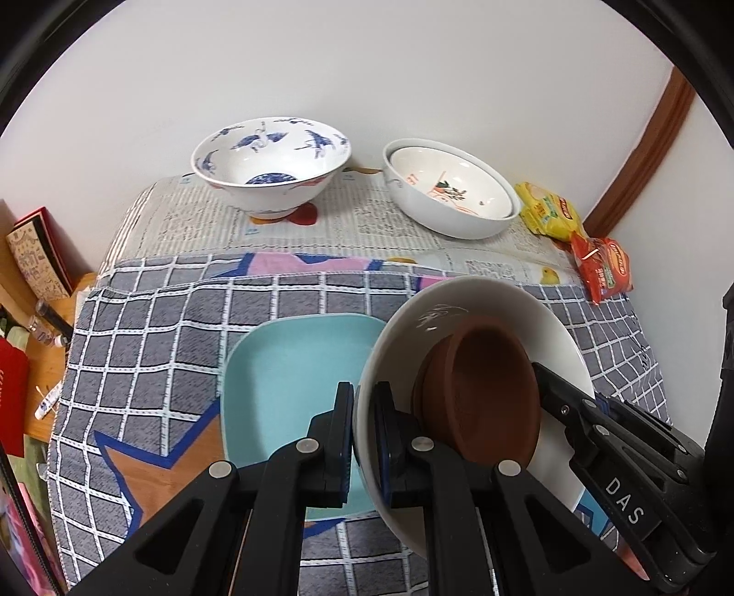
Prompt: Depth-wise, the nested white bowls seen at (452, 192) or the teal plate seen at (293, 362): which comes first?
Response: The teal plate

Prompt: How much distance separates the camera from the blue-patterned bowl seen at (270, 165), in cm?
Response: 32.7 cm

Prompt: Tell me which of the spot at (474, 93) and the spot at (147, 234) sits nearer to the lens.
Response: The spot at (147, 234)

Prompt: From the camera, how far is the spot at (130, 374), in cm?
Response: 17.7 cm

